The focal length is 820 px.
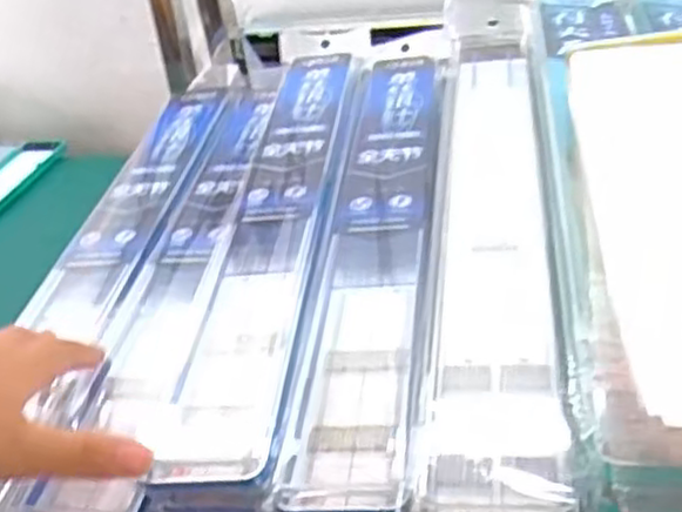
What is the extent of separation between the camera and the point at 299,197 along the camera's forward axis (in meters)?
0.503

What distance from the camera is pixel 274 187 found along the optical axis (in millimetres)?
517

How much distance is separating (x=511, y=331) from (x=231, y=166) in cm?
28.7

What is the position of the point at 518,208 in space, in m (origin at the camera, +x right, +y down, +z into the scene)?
(0.096, -0.026, 0.441)

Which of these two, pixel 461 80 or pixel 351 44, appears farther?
pixel 351 44

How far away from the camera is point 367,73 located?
25.65 inches

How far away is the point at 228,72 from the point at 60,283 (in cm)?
27.6

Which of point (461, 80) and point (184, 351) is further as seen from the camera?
point (461, 80)

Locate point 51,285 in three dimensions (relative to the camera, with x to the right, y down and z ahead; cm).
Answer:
(-17.7, 1.8, 50.5)

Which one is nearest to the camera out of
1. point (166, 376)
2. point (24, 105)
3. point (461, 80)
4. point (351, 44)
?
point (166, 376)

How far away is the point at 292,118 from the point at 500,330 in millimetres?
280

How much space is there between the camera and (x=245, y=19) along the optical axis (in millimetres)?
828

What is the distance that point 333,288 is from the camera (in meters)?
0.436

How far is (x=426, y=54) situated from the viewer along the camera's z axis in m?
0.675

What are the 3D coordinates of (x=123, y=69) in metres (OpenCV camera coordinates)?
(-0.247, -0.211, 0.937)

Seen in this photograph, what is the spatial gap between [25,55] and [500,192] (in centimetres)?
72.1

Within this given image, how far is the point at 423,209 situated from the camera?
0.469 m

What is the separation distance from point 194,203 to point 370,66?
8.50 inches

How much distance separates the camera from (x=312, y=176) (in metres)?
0.521

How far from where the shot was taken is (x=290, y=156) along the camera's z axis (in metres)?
0.543

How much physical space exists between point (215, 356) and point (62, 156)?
2.154ft

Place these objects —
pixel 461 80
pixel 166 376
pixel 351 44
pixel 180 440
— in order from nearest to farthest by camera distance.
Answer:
1. pixel 180 440
2. pixel 166 376
3. pixel 461 80
4. pixel 351 44

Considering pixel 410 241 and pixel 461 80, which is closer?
pixel 410 241
